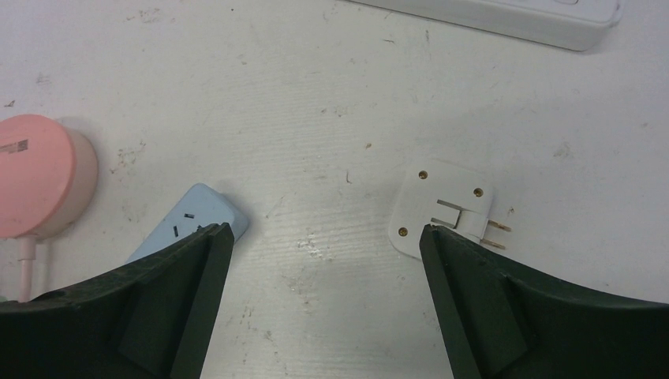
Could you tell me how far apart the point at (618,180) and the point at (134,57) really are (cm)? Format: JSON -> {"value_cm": 39.8}
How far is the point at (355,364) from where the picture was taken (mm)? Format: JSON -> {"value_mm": 219}
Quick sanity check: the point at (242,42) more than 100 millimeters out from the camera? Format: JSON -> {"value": true}
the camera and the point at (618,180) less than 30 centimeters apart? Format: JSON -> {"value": true}
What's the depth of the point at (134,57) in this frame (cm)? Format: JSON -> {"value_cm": 31.4}
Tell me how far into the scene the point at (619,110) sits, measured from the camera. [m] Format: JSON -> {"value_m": 0.229}
